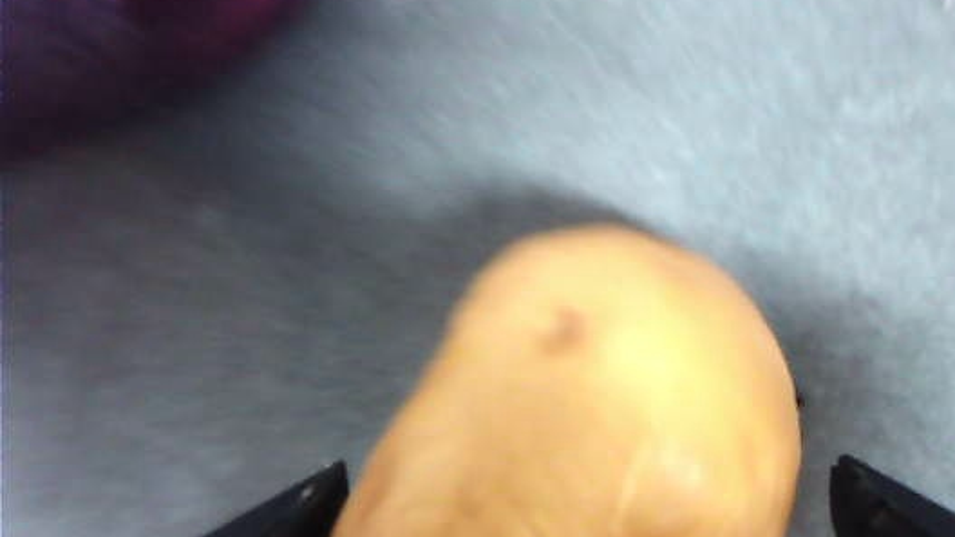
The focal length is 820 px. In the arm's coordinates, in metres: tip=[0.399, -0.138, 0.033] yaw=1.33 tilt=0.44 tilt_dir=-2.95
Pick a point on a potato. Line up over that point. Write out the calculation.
Potato: pixel (563, 499)
Going straight down, the gripper lands at: (591, 487)
Gap right in the image ≈ 0.005 m, ignoring height (the point only appears left of the landing spot because of the viewpoint)
Gap up in the image ≈ 0.005 m
Image right, in the arm's axes = (cos(yaw), sin(yaw)) = (cos(1.33), sin(1.33)) = (0.238, 0.971)
Image up, in the arm's axes = (-sin(yaw), cos(yaw)) = (-0.971, 0.238)
Move = gap right · image right + gap up · image up = 0.005 · (0.238, 0.971) + 0.005 · (-0.971, 0.238) = (-0.004, 0.006) m
New position = tip + move = (0.399, -0.138) + (-0.004, 0.006) = (0.395, -0.132) m
Length of the move = √((-0.004)² + 0.006²) = 0.007 m
Already lined up (within 0.02 m)? 0.007 < 0.02, so yes
